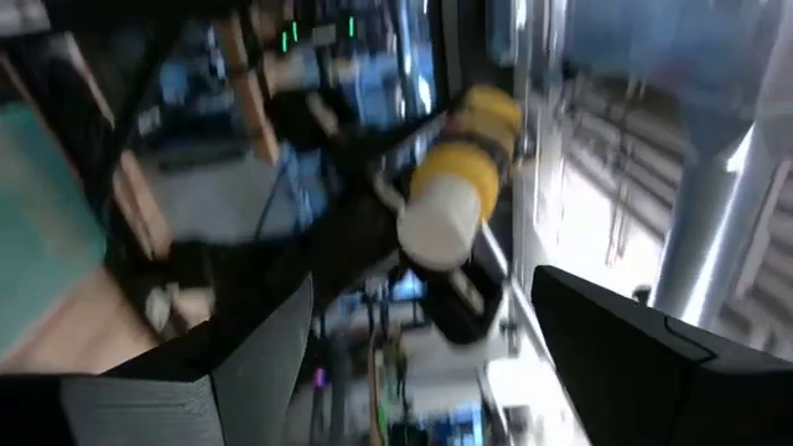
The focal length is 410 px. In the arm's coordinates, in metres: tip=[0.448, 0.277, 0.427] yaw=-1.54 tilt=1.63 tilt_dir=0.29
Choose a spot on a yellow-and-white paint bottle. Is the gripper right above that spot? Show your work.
Yellow-and-white paint bottle: pixel (452, 197)
Where the gripper would land: left of the picture
Gap right in the picture ≈ -0.021 m, after correcting for the viewing angle (in raw pixels, the point is right of the landing spot)
Gap up in the picture ≈ 0.040 m
Picture right, in the arm's axes = (cos(yaw), sin(yaw)) = (cos(-1.54), sin(-1.54)) = (0.031, -1.000)
Picture up, in the arm's axes = (-sin(yaw), cos(yaw)) = (1.000, 0.031)
Move = gap right · picture right + gap up · picture up = -0.021 · (0.031, -1.000) + 0.040 · (1.000, 0.031) = (0.039, 0.022) m
New position = tip + move = (0.448, 0.277) + (0.039, 0.022) = (0.487, 0.299) m
Distance to move = √(0.039² + 0.022²) = 0.045 m
Lined up (within 0.02 m)? 0.045 ≥ 0.02, so no
